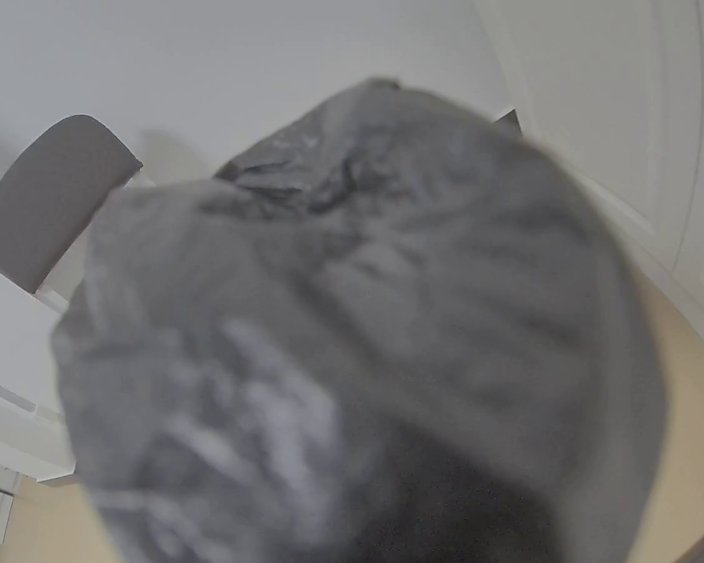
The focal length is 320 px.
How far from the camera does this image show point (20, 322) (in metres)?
0.545

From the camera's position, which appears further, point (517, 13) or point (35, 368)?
point (35, 368)

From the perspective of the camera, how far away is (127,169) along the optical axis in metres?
0.533

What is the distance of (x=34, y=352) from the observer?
623 millimetres

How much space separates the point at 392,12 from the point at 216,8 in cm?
38.4

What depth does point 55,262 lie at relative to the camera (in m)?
0.502

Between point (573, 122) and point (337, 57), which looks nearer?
point (573, 122)

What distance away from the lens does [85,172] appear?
0.484 meters

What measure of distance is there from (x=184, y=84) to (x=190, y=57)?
6.2cm

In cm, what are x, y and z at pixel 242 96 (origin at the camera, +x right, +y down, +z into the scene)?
(-23.3, -41.7, 63.1)

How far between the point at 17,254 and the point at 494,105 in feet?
4.012

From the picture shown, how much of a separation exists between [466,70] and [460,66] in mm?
23

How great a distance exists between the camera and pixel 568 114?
46.1 centimetres

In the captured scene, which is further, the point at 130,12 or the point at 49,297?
the point at 49,297

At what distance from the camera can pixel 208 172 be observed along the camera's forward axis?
0.728 metres

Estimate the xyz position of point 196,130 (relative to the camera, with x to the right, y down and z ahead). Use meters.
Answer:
(-0.354, -0.355, 0.651)

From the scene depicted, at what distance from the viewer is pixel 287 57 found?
60.1 centimetres

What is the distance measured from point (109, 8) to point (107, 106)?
225mm

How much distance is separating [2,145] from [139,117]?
0.413m

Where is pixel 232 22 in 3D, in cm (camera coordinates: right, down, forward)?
(-22.6, -53.9, 51.9)

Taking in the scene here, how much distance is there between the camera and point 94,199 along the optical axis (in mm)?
510
